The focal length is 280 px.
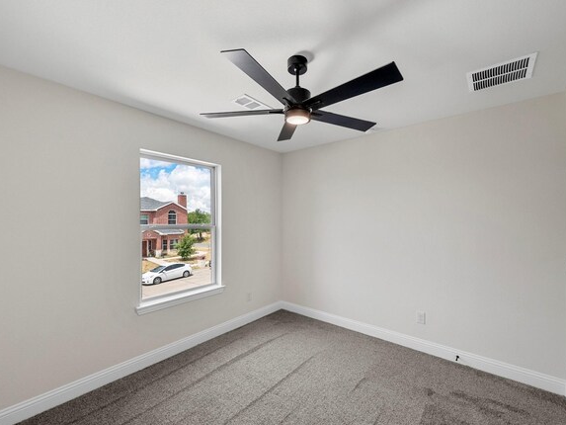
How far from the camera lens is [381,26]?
158 centimetres

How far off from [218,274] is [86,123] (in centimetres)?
213

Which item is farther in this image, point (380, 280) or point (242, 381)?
point (380, 280)

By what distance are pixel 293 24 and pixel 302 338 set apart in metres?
3.17

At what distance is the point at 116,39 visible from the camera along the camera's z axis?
5.80 feet

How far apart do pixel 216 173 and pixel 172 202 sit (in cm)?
71

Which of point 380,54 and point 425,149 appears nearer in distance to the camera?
point 380,54

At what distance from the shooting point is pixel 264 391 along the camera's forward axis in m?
2.36

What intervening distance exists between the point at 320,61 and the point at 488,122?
1.87 metres

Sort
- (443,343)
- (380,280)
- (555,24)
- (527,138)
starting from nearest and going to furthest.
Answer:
(555,24), (527,138), (443,343), (380,280)

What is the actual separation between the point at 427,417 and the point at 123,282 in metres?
2.85

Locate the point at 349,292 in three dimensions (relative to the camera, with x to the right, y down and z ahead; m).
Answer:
(0.90, 1.08, 3.68)

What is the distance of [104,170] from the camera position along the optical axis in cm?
262

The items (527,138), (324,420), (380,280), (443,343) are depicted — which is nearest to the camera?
(324,420)

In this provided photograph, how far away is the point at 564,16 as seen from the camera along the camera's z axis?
144cm

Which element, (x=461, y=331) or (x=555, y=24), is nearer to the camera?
(x=555, y=24)

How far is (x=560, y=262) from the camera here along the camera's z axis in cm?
224

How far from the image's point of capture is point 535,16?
1457 millimetres

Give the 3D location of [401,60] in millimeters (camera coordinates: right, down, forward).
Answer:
(823, -1044, 1915)

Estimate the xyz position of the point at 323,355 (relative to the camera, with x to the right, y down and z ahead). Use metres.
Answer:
(0.45, 1.56, 2.95)

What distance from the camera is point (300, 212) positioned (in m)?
4.26

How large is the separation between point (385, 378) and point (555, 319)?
1549 millimetres

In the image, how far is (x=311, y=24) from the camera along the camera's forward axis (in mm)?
1580
